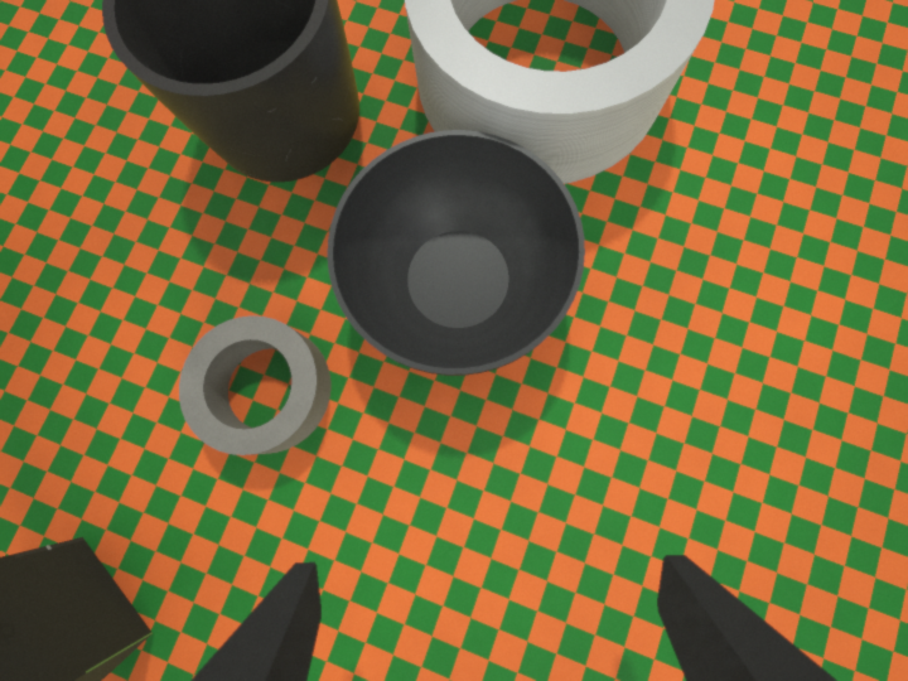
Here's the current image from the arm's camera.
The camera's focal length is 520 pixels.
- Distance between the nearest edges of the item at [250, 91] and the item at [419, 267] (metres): 0.03
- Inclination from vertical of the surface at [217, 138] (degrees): 4
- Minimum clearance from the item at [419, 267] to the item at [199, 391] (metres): 0.02
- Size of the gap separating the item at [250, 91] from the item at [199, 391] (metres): 0.06
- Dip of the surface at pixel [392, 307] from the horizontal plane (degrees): 43
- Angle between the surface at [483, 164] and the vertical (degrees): 21
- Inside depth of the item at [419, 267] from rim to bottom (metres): 0.03
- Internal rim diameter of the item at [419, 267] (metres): 0.08
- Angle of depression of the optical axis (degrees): 79
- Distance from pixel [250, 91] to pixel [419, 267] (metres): 0.08
